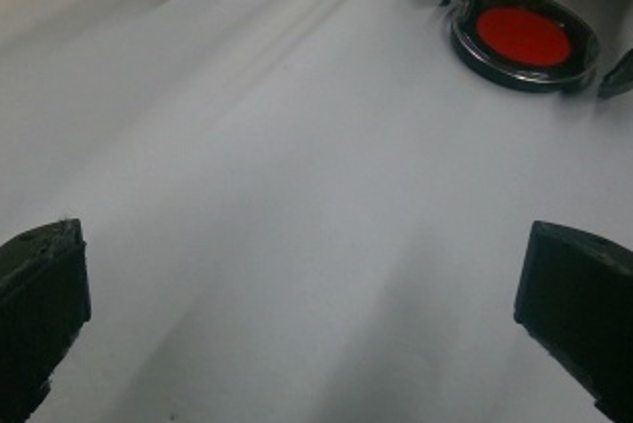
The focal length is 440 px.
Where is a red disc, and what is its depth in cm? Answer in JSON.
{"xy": [520, 33], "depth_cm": 19.1}
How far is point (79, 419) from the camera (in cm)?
11.1
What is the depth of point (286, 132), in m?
0.165
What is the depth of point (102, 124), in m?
0.162
